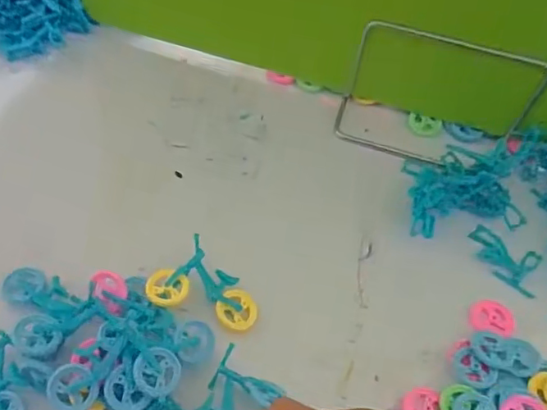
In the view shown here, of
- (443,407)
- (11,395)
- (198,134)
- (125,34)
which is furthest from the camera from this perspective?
(125,34)

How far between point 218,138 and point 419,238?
0.186 metres

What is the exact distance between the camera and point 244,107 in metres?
0.503

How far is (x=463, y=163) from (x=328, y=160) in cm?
11.0

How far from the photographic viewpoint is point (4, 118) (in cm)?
44.8

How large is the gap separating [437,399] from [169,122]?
12.04 inches

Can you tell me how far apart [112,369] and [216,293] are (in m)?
0.093

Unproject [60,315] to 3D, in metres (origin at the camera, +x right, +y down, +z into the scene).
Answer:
(-0.136, 0.070, 0.329)

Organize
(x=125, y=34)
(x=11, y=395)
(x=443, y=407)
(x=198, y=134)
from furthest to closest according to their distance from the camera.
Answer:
(x=125, y=34), (x=198, y=134), (x=443, y=407), (x=11, y=395)

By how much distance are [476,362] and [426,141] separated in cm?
21.0

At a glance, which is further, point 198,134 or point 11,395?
point 198,134

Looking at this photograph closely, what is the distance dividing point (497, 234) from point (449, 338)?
0.111m

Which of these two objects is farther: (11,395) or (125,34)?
(125,34)

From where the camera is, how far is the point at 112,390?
12.12 inches

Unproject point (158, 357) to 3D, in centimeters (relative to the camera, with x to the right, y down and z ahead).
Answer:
(-7.0, 9.3, 31.9)

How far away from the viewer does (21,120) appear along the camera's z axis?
0.447 metres

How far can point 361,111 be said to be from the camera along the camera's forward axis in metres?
0.517

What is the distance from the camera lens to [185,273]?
0.375 m

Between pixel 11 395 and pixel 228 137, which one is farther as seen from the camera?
pixel 228 137

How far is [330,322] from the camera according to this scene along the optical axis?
1.644 feet

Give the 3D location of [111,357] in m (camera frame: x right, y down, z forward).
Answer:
(-0.098, 0.092, 0.312)

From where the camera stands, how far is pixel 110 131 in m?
0.456

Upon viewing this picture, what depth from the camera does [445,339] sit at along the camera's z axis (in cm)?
39.0
